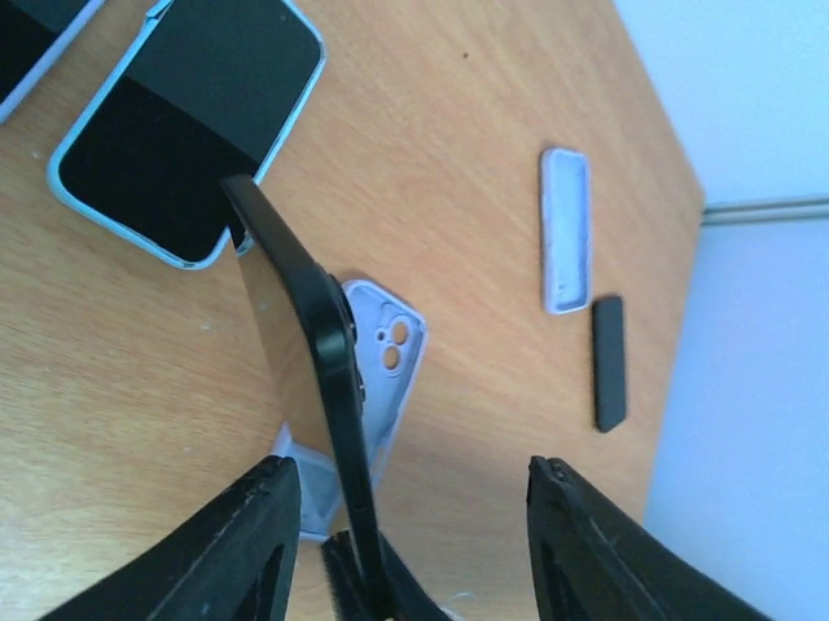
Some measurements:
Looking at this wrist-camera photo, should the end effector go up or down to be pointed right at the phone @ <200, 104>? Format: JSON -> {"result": "up"}
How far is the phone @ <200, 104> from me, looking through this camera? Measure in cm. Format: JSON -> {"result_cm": 23}
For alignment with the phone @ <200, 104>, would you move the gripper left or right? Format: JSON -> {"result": "left"}
